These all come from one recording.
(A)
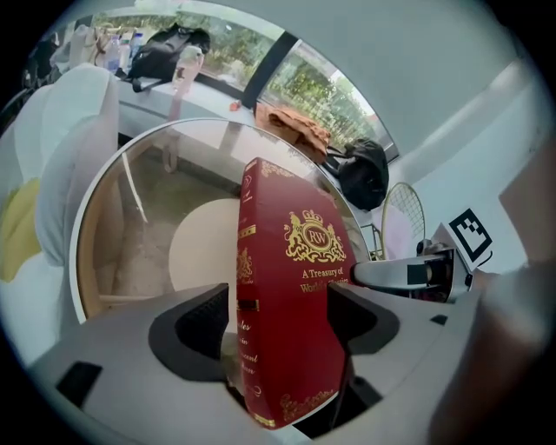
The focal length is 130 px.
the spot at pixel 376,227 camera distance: 51.9 cm.
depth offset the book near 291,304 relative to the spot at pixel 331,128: -64.9 cm.
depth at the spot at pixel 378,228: 51.0 cm.
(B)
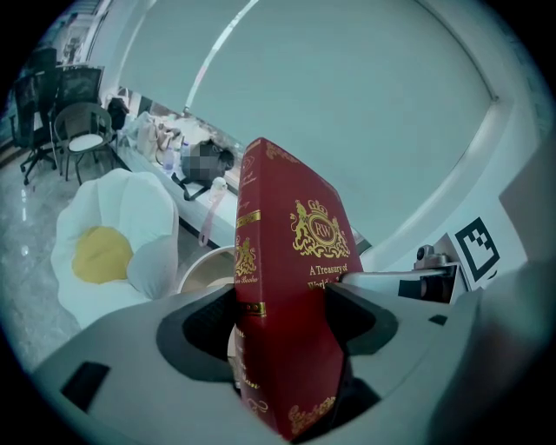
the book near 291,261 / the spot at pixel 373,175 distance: 83.7 cm.
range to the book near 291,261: 8.3 cm.
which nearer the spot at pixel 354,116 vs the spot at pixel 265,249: The spot at pixel 265,249.
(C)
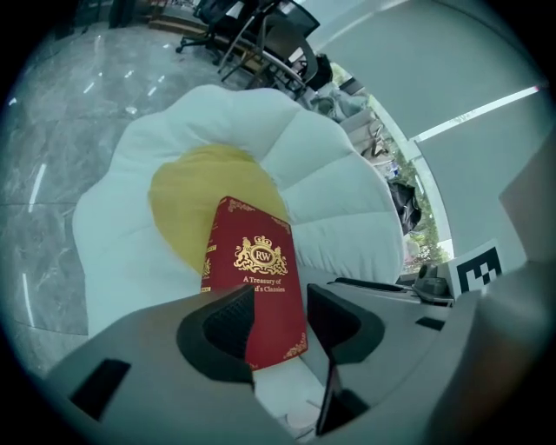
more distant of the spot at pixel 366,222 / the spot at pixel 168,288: The spot at pixel 366,222.
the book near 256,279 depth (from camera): 18.7 cm.
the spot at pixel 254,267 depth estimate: 19.6 cm.
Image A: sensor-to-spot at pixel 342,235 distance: 19.3 cm.
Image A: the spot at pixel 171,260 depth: 26.4 cm.
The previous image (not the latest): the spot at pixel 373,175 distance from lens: 65.0 cm.
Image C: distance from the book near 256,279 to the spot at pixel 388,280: 34.5 cm.
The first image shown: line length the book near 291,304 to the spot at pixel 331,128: 101.1 cm.
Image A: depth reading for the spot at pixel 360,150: 51.0 cm.
